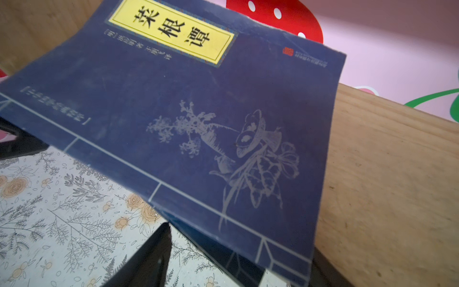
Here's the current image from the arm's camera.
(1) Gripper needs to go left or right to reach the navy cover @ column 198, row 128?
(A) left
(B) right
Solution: (A)
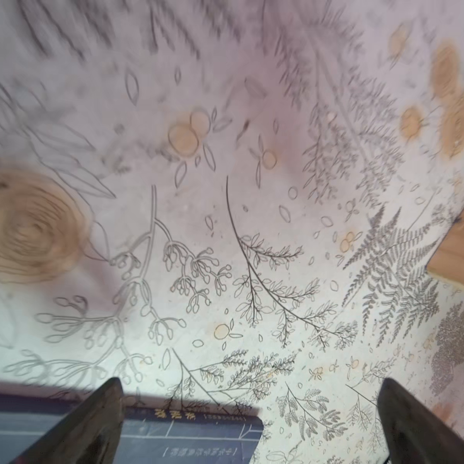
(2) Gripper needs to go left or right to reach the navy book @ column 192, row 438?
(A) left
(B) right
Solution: (A)
